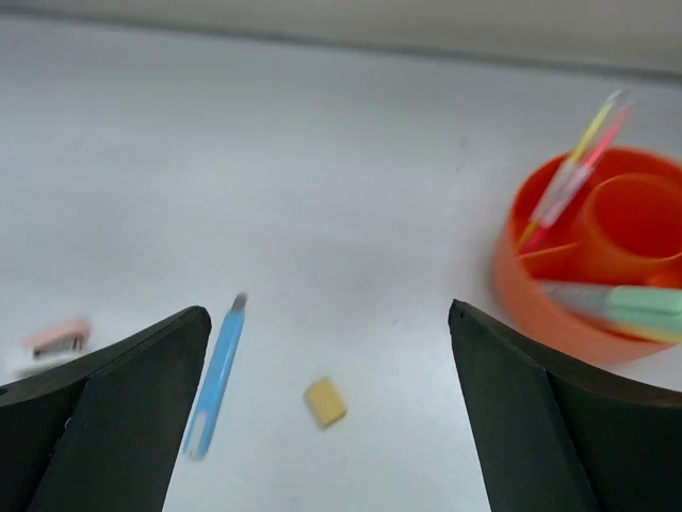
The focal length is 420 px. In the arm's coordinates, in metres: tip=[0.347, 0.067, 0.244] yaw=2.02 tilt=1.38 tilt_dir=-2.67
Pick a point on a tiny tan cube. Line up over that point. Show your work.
Tiny tan cube: at (325, 402)
Going straight down, the gripper lands at: (370, 413)
Error right in the image ≈ -0.035 m
Error up in the image ≈ 0.008 m
Image right, in the arm's axes = (cos(yaw), sin(yaw)) = (cos(2.02), sin(2.02)) = (-0.434, 0.901)
Image up, in the arm's axes = (-sin(yaw), cos(yaw)) = (-0.901, -0.434)
Move = error right × image right + error up × image up = -0.035 × (-0.434, 0.901) + 0.008 × (-0.901, -0.434) = (0.008, -0.035) m
New position = tip + move = (0.347, 0.067) + (0.008, -0.035) = (0.355, 0.032) m
Length of the move = √(0.008² + (-0.035)²) = 0.036 m
Already lined up (within 0.02 m)? 0.036 ≥ 0.02, so no
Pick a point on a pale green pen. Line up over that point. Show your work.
Pale green pen: at (629, 306)
Going straight down, the gripper lands at: (370, 413)
Error right in the image ≈ 0.164 m
Error up in the image ≈ 0.039 m
Image right, in the arm's axes = (cos(yaw), sin(yaw)) = (cos(2.02), sin(2.02)) = (-0.434, 0.901)
Image up, in the arm's axes = (-sin(yaw), cos(yaw)) = (-0.901, -0.434)
Move = error right × image right + error up × image up = 0.164 × (-0.434, 0.901) + 0.039 × (-0.901, -0.434) = (-0.106, 0.131) m
New position = tip + move = (0.347, 0.067) + (-0.106, 0.131) = (0.241, 0.198) m
Length of the move = √((-0.106)² + 0.131²) = 0.169 m
Already lined up (within 0.02 m)? 0.169 ≥ 0.02, so no
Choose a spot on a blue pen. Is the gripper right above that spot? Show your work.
Blue pen: at (197, 442)
Going straight down, the gripper lands at: (370, 413)
Error right in the image ≈ -0.140 m
Error up in the image ≈ -0.019 m
Image right, in the arm's axes = (cos(yaw), sin(yaw)) = (cos(2.02), sin(2.02)) = (-0.434, 0.901)
Image up, in the arm's axes = (-sin(yaw), cos(yaw)) = (-0.901, -0.434)
Move = error right × image right + error up × image up = -0.140 × (-0.434, 0.901) + (-0.019) × (-0.901, -0.434) = (0.078, -0.118) m
New position = tip + move = (0.347, 0.067) + (0.078, -0.118) = (0.425, -0.051) m
Length of the move = √(0.078² + (-0.118)²) = 0.141 m
Lined up (within 0.02 m)? 0.141 ≥ 0.02, so no
